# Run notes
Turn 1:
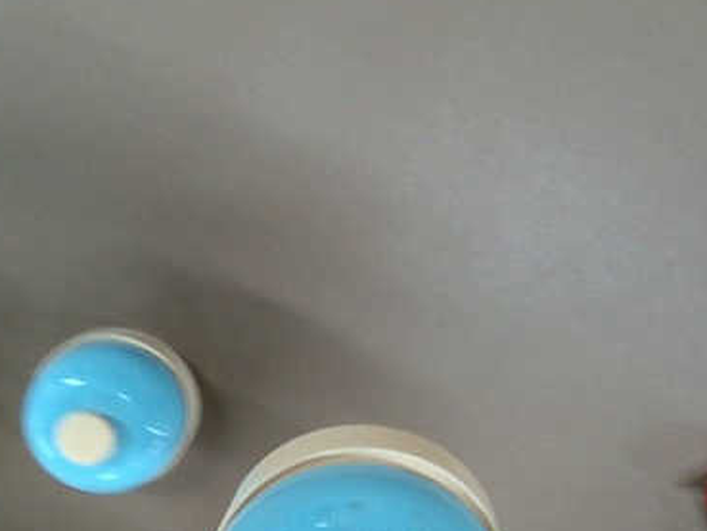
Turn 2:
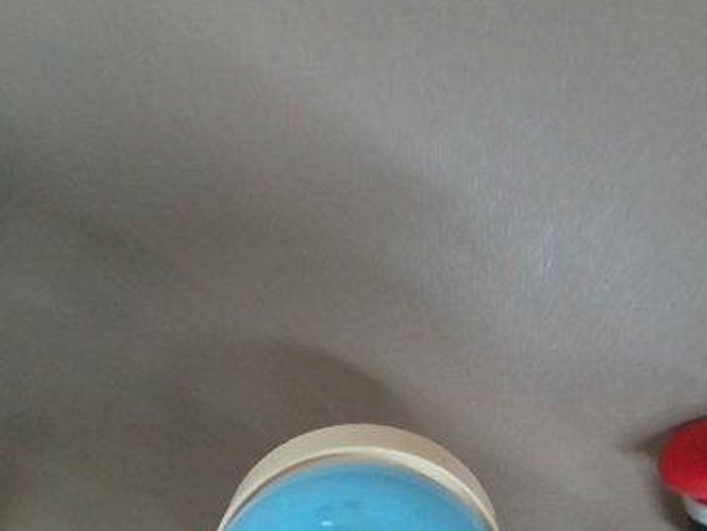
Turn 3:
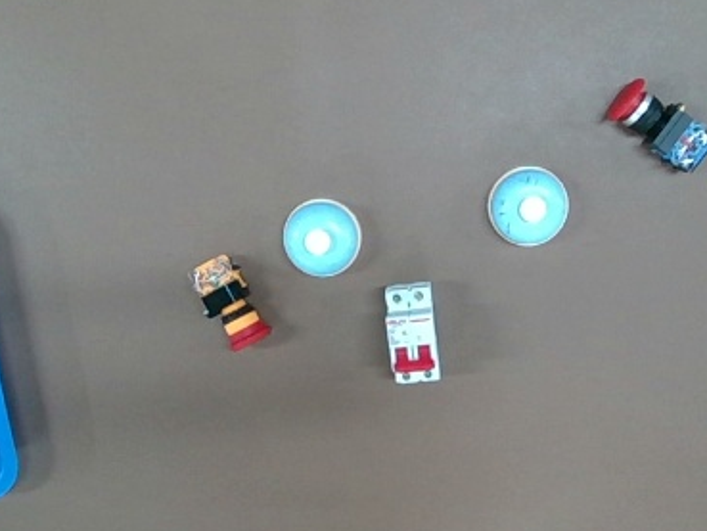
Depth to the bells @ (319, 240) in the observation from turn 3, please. It's about 0.587 m away.
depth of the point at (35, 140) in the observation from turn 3 Maybe 0.644 m.
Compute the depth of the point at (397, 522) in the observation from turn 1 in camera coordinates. 0.122 m from the camera.
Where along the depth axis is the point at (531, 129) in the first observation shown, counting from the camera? I'd say 0.295 m.
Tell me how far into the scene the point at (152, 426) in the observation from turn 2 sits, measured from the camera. It's 0.212 m away.
